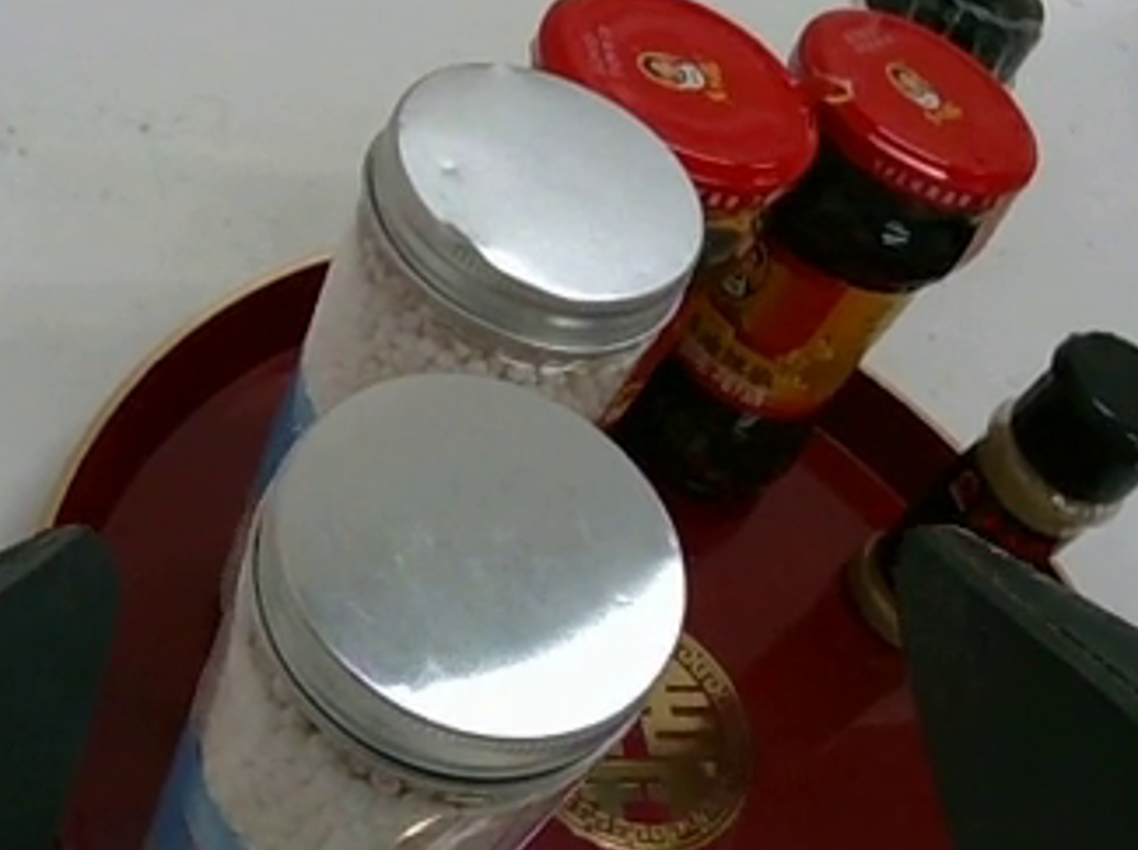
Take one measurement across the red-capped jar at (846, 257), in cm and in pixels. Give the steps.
Physical size ~ 13.7 cm
Edge pixels: (735, 495), (948, 42)
Apparent size = sqrt((948 - 735)**2 + (495 - 42)**2) = 501 px
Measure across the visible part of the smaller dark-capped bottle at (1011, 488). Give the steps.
Physical size ~ 3.3 cm
Edge pixels: (972, 449), (1066, 543)
Apparent size = sqrt((1066 - 972)**2 + (543 - 449)**2) = 133 px
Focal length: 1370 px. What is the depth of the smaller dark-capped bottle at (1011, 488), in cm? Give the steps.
Depth = focal length * physical size / apparent size = 1370 * 3.3 / 133 = 34.0 cm
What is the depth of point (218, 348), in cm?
35.9
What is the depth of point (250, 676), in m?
0.18
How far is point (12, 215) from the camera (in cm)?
38.3
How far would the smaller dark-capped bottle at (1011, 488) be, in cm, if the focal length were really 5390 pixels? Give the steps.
Depth = focal length * physical size / apparent size = 5390 * 3.3 / 133 = 133.7 cm
